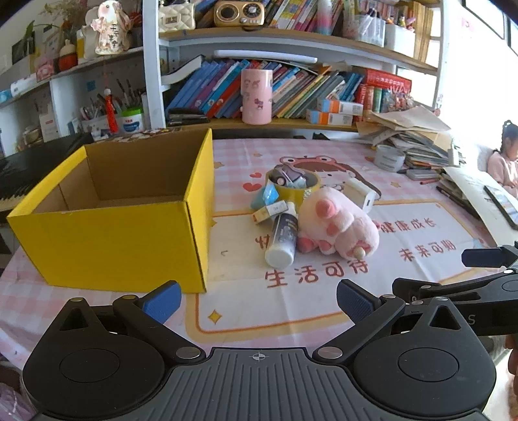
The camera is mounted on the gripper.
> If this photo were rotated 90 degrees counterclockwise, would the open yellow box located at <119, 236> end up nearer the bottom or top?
bottom
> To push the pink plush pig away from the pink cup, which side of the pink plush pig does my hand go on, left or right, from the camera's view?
left
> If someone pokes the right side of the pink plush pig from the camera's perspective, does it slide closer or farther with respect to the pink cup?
closer
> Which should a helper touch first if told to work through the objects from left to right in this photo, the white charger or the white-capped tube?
the white-capped tube
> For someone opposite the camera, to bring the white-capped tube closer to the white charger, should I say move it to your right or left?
left
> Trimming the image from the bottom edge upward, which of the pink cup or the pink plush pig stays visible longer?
the pink cup
